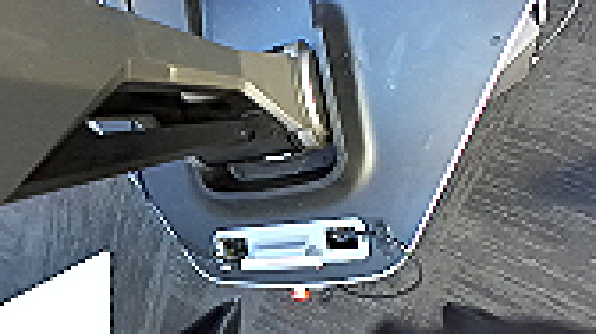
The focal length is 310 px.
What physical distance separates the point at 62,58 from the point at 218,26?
16.10 inches

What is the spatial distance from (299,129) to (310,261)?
0.172 meters

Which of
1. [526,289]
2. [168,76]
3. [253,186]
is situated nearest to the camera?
[168,76]

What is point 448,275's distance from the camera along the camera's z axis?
0.681m

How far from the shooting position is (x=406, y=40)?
367mm

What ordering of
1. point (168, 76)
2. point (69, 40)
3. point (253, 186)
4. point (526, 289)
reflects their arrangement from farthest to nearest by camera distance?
point (526, 289) → point (253, 186) → point (168, 76) → point (69, 40)

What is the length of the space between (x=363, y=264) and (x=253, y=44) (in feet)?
1.141

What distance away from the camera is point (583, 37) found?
51.6 centimetres

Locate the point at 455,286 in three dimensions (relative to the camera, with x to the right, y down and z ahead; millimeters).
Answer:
(369, 257, 683)

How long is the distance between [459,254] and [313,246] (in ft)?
1.375

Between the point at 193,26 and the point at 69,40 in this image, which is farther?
the point at 193,26

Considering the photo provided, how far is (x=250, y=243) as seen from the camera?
17.87 inches

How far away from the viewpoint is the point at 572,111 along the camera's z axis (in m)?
0.542

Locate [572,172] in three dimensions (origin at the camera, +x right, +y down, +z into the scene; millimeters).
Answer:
(518, 5, 562)

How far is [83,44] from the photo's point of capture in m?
0.124

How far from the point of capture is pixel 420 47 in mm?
362

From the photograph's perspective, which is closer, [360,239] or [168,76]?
[168,76]

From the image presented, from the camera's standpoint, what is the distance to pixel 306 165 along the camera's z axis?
451mm

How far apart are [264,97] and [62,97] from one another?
17.5 cm

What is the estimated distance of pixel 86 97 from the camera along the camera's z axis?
12.2cm

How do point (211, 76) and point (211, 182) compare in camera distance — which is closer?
point (211, 76)

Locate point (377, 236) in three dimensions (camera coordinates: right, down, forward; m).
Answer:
(0.112, 0.084, 0.394)

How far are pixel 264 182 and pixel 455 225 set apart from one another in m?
0.443
